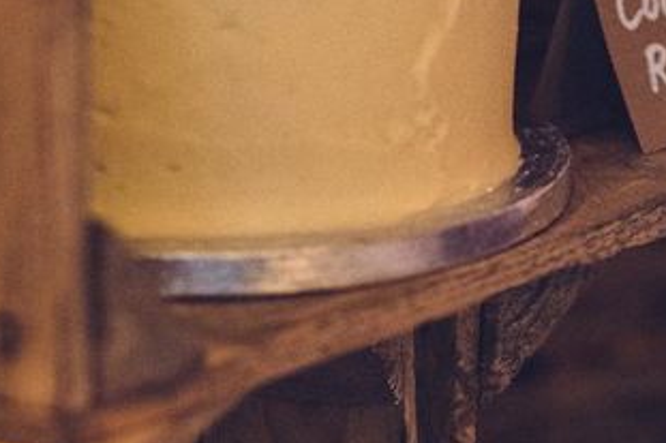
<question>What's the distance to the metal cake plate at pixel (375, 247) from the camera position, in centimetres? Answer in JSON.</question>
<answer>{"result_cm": 106.7}</answer>
